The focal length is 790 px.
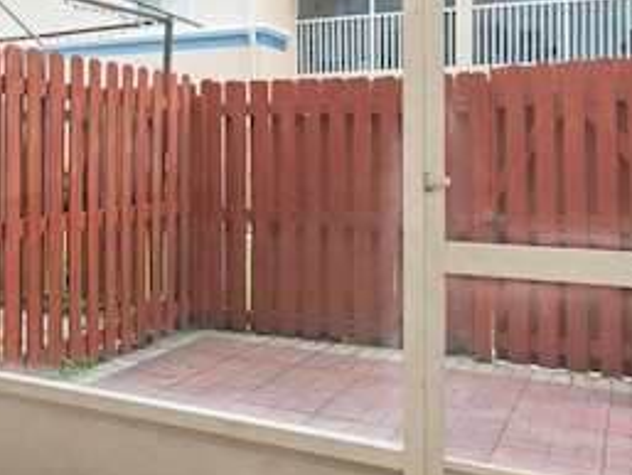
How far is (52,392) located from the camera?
99.3 inches

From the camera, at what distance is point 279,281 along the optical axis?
437 cm

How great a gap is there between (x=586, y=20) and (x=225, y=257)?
285 centimetres

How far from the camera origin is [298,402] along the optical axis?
2.97 metres

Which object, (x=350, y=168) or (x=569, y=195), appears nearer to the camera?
(x=569, y=195)

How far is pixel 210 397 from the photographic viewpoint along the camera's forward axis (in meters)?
2.80

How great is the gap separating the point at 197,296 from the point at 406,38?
277 cm

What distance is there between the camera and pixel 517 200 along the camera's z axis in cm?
209

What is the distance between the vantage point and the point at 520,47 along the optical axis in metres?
2.11

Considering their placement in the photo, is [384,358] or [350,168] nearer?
[384,358]

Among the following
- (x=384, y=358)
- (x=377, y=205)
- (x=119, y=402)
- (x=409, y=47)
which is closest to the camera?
(x=409, y=47)

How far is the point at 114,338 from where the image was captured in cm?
394

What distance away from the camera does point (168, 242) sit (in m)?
4.39

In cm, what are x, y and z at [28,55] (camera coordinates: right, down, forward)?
(-128, -81, 329)

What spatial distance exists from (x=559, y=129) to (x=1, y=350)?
7.65 ft

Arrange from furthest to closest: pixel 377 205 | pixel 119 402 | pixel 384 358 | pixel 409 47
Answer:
1. pixel 377 205
2. pixel 384 358
3. pixel 119 402
4. pixel 409 47

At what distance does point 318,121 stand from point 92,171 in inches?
48.8

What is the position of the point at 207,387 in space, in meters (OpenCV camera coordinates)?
(-0.44, 0.59, 3.18)

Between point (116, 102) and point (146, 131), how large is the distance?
287 millimetres

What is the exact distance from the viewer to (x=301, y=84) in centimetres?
425

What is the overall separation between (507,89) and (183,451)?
1.38 metres

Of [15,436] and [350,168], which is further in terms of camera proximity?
[350,168]

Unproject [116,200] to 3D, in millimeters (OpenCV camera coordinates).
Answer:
(-1041, -190, 4002)
